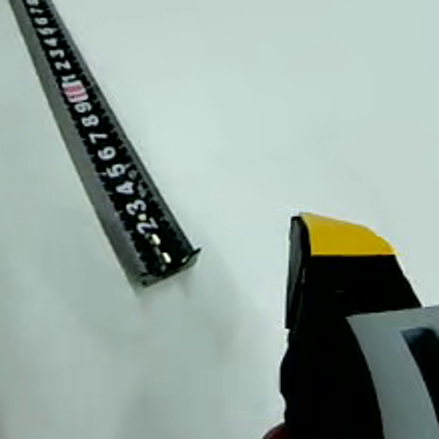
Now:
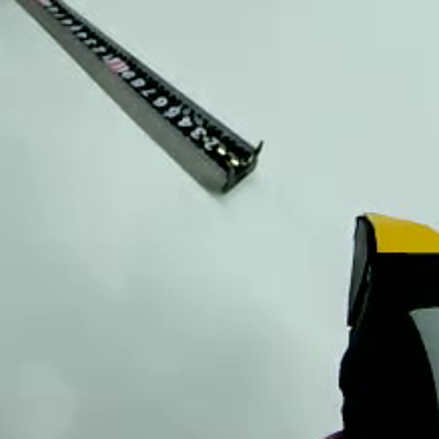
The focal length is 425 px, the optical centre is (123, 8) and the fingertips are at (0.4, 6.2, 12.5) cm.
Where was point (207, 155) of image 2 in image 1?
[135, 240]
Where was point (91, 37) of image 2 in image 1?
[60, 46]
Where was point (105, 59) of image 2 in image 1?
[64, 80]
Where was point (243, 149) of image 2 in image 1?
[180, 245]
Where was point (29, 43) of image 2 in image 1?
[0, 35]
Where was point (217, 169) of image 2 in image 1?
[142, 261]
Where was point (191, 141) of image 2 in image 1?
[123, 217]
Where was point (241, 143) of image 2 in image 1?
[180, 237]
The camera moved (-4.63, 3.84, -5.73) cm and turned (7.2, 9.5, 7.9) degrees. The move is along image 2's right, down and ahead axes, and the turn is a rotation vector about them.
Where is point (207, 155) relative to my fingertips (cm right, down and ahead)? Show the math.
Same point in image 1: (135, 240)
Lens distortion: too large to triangulate
Estimated depth ≈ 19.8 cm
Right of the camera ≈ 4.1 cm
Down from the camera ≈ 7.3 cm
From the fingertips = (right, down, depth) - fingertips = (4.1, 7.3, 19.8) - (0.4, 6.2, 12.5) = (3.7, 1.1, 7.3) cm
Between the fingers? no
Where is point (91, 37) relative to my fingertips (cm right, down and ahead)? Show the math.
Same point in image 1: (60, 46)
Lens distortion: small
With the camera's turn undone = (60, 46) rotated by (-7.2, -9.5, -7.9) degrees = (-6, 117)
Parallax in x = -6 - 91 = -97 px
Pixels from centre = -6 - 123 = -129 px
Depth = (focal length × move right - pixels from centre × move ahead) / parallax = (425 × (-4.63) - (-129) × (-5.73)) / (-97) = (-1967.75 - 739.17) / (-97) = -2706.92 / (-97) = 27.9 cm
Right of the camera = (x - centre x) × depth / focal length = (91 - 123) × 27.9 / 425 = -2.1 cm
Down from the camera = (y - centre y) × depth / focal length = (37 - 8) × 27.9 / 425 = 1.9 cm
From the fingertips = (right, down, depth) - fingertips = (-2.1, 1.9, 27.9) - (0.4, 6.2, 12.5) = (-2.5, -4.3, 15.4) cm
Between the fingers? no
